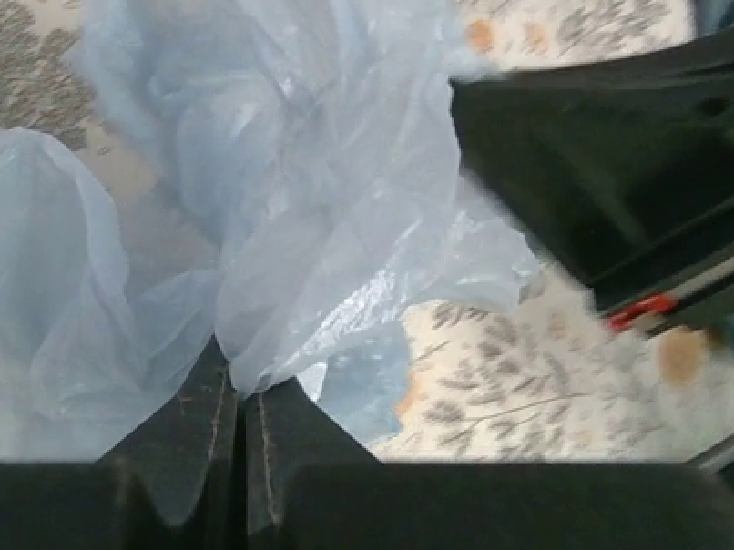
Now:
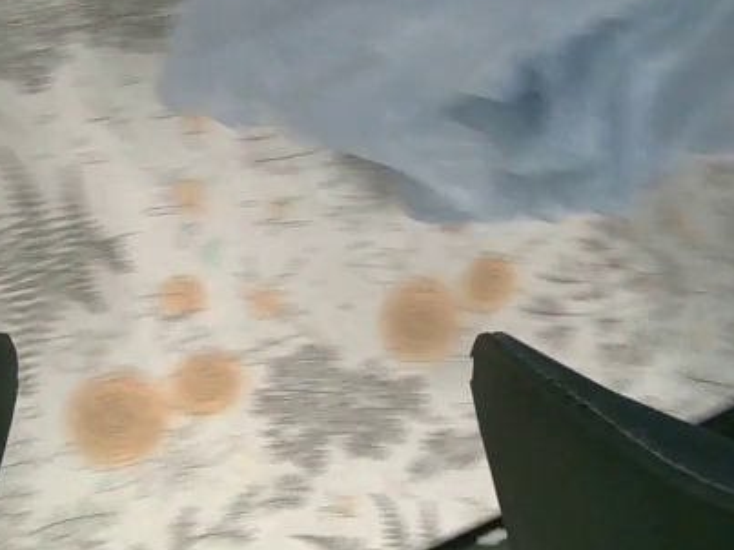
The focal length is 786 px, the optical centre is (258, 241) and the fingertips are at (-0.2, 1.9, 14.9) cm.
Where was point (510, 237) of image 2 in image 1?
[415, 345]
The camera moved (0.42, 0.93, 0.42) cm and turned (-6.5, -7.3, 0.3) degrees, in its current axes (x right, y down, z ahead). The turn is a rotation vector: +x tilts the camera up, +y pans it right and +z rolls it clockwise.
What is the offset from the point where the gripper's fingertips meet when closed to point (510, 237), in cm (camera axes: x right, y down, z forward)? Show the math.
In image 1: (415, 345)
Lens distortion: small
With the camera's turn undone = (415, 345) rotated by (6.5, 7.3, -0.3) degrees = (521, 256)
Shift in y = 256 - 237 = 19 px
Pixels from centre = 256 - 241 = 15 px
Depth = (focal length × move down - pixels from centre × move ahead) / shift = (786 × 0.93 - 15 × 0.42) / 19 = (730.98 - 6.3) / 19 = 724.68 / 19 = 38.1 cm
Right of the camera = (x - centre x) × depth / focal length = (510 - 258) × 38.1 / 786 = 12.2 cm
Down from the camera = (y - centre y) × depth / focal length = (237 - 241) × 38.1 / 786 = -0.2 cm
From the fingertips = (right, down, depth) - fingertips = (12.2, -0.2, 38.1) - (-0.2, 1.9, 14.9) = (12.4, -2.1, 23.2) cm
If I closed now, would that point be between the fingertips? no
